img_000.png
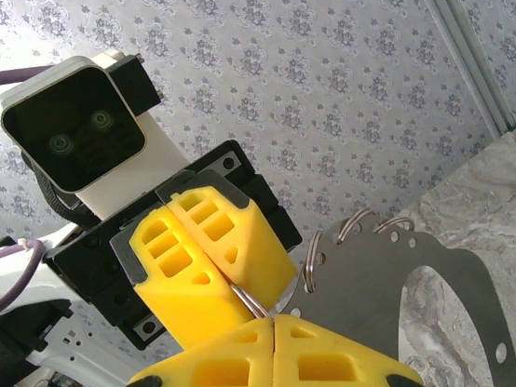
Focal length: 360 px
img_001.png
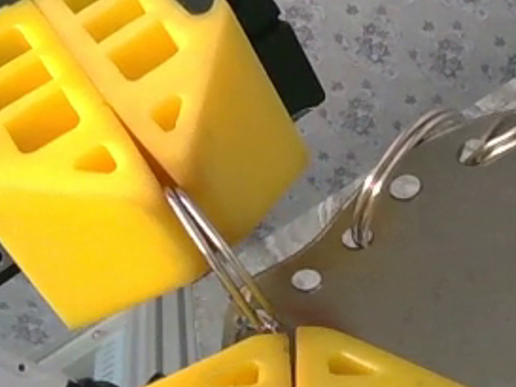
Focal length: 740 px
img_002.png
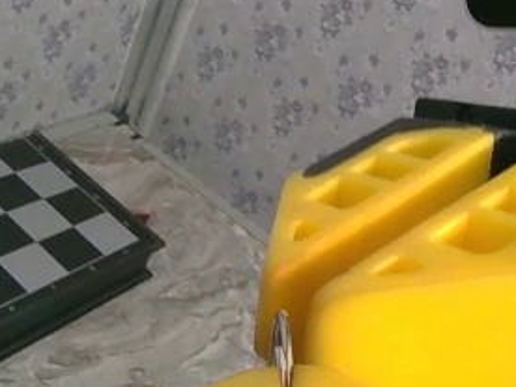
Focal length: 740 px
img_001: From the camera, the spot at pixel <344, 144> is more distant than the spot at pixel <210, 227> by 73 cm.
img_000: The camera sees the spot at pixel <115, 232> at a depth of 16 cm.
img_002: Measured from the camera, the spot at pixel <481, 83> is 69 cm away.
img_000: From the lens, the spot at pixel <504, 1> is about 58 cm away.
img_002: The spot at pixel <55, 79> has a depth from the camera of 79 cm.
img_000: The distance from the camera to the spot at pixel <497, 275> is 50 cm.
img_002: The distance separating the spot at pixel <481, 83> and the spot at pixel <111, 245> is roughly 38 cm.
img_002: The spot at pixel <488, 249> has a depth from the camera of 11 cm.
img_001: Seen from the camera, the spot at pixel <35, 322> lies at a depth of 91 cm.
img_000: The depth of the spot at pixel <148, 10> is 64 cm.
